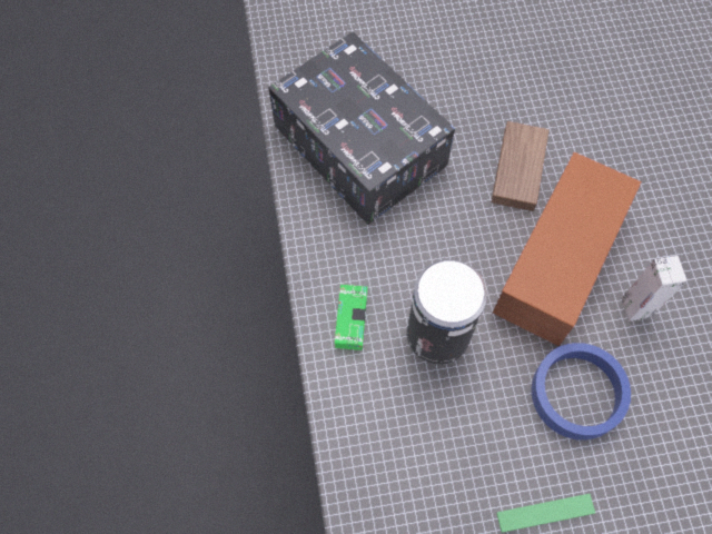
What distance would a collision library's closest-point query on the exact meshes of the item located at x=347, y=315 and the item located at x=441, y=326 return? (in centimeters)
4.4 centimeters

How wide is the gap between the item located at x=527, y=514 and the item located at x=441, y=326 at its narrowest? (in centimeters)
15.2 centimeters

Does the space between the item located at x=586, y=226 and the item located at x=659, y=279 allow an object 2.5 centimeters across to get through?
yes

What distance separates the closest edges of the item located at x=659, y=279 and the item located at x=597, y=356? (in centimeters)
5.4 centimeters

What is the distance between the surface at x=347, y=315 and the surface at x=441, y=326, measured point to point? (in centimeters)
13.7 centimeters

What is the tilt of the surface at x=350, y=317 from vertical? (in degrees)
90°

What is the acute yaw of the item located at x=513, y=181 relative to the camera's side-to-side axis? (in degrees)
77°

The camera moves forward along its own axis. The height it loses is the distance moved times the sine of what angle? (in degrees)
66°

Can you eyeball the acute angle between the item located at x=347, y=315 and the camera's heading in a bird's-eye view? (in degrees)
5°

